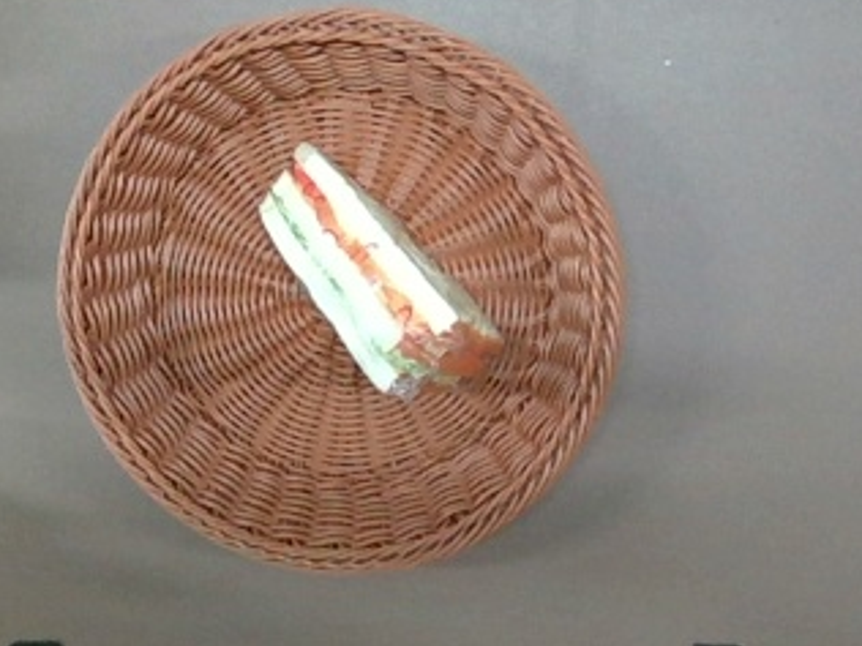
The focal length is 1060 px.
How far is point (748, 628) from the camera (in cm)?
62.7
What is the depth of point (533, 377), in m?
0.582
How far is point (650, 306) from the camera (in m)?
0.596
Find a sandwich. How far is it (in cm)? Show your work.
Pixel: (380, 273)
Edge pixels: (327, 321), (412, 240)
Apparent size = sqrt((412 - 327)**2 + (321 - 240)**2) = 117 px
Physical size ~ 5.6 cm
Distance from the camera = focal length * physical size / apparent size = 1060 * 5.6 / 117 = 50.7 cm
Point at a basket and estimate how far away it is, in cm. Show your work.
Pixel: (151, 336)
Edge pixels: (58, 290), (623, 290)
Apparent size = 623 - 58 = 565 px
Physical size ~ 29.1 cm
Distance from the camera = focal length * physical size / apparent size = 1060 * 29.1 / 565 = 54.6 cm
